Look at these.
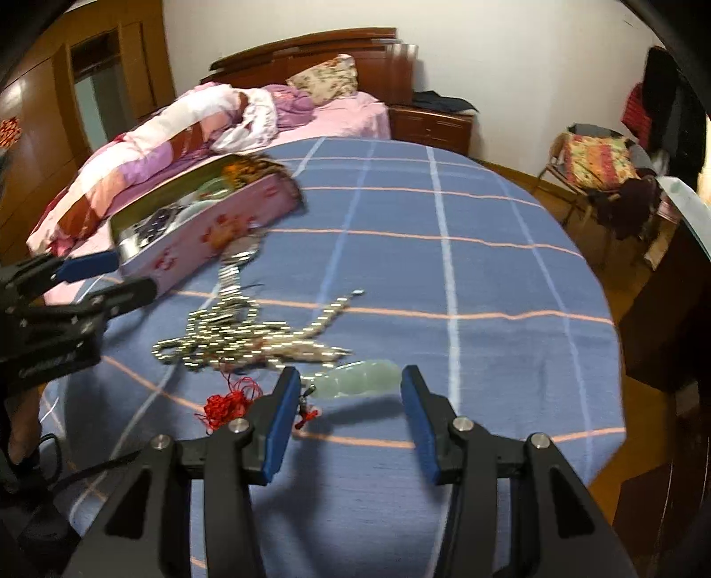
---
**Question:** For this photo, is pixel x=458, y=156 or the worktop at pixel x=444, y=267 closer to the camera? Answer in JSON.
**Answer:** {"result": "worktop at pixel x=444, y=267"}

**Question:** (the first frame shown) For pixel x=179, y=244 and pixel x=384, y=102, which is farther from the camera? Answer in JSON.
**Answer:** {"result": "pixel x=384, y=102"}

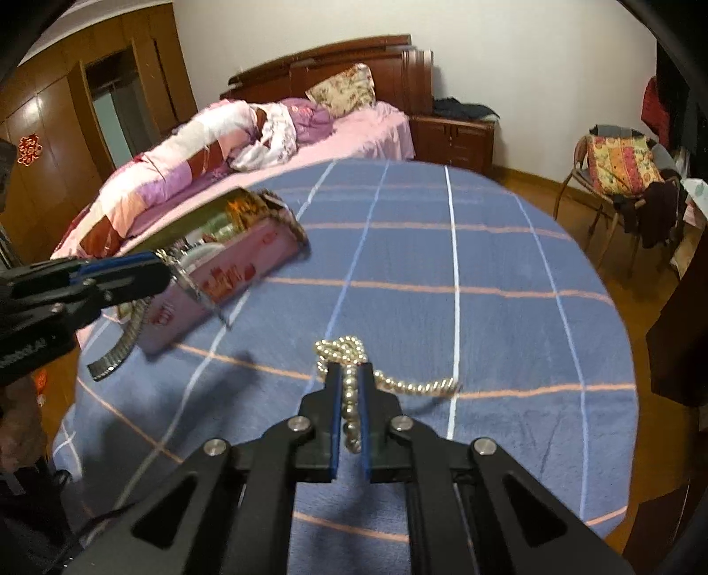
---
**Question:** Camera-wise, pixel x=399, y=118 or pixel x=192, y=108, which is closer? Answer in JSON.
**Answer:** {"result": "pixel x=399, y=118"}

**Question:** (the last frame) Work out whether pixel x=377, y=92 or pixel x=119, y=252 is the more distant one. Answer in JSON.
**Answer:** {"result": "pixel x=377, y=92"}

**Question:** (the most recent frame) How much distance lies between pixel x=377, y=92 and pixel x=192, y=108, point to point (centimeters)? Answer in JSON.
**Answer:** {"result_cm": 238.6}

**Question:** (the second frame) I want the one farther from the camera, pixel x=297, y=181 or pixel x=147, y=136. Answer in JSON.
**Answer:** {"result": "pixel x=147, y=136"}

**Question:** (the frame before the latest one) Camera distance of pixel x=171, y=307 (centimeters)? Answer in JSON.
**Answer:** {"result_cm": 19.7}

